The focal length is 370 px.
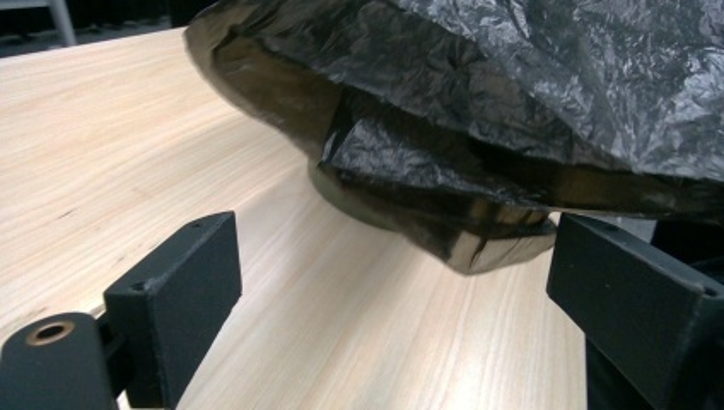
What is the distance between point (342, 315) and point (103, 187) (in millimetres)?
203

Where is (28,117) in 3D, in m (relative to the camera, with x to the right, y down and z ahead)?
(-0.292, -0.077, 0.322)

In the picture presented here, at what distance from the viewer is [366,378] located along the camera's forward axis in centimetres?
20.4

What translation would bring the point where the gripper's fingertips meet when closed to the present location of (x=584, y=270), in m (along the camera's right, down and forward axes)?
(0.047, 0.020, -0.022)

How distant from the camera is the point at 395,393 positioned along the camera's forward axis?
201 millimetres

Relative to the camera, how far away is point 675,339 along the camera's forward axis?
2.52 inches

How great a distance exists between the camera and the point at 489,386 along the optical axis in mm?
214

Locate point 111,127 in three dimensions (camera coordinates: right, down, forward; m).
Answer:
(-0.227, -0.071, 0.333)

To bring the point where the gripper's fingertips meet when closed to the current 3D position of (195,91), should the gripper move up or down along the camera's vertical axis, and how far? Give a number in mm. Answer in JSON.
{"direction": "up", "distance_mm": 124}

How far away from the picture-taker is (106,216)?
9.98 inches

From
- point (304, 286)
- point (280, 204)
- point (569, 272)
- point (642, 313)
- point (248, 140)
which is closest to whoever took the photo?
point (642, 313)

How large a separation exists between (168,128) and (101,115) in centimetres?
6.3

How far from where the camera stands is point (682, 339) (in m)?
0.06

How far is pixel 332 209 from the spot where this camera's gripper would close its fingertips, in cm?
20.0

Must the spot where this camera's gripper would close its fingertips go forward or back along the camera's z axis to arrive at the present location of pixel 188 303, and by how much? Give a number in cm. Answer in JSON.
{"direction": "back", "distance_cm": 3.7}

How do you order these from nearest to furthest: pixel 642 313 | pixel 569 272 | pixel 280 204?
pixel 642 313
pixel 569 272
pixel 280 204

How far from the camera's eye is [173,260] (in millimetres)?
69

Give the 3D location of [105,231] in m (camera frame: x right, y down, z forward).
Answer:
(-0.170, 0.017, 0.243)

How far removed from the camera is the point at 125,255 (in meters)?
0.23

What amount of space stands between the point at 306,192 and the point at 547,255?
21.1cm

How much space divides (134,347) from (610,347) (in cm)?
9.3

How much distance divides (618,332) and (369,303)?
17.7 cm

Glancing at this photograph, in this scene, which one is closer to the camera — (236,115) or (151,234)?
(151,234)

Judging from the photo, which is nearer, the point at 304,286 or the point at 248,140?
the point at 304,286

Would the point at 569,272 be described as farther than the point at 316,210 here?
No

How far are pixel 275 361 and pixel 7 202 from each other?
214 millimetres

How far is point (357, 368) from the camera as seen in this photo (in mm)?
208
